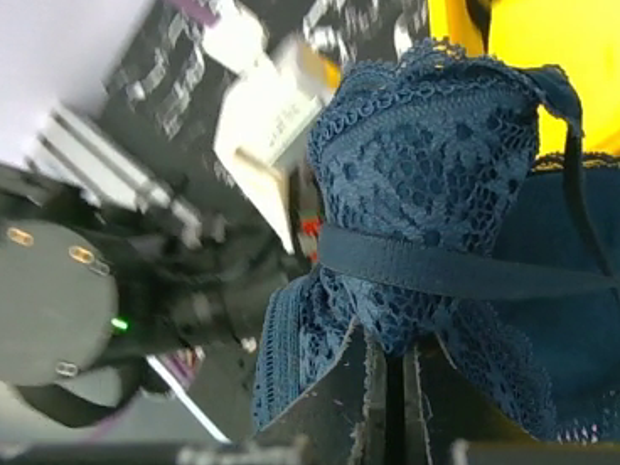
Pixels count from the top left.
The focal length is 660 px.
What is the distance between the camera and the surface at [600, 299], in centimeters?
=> It's about 15.1 cm away.
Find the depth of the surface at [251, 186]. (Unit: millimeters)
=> Estimated at 254 mm.
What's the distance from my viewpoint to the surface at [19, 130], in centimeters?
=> About 73.8 cm from the camera.
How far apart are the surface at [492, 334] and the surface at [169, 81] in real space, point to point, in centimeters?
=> I get 59.6 cm.
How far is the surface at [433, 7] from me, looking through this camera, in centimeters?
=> Maybe 42.7 cm.
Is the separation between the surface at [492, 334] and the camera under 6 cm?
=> no
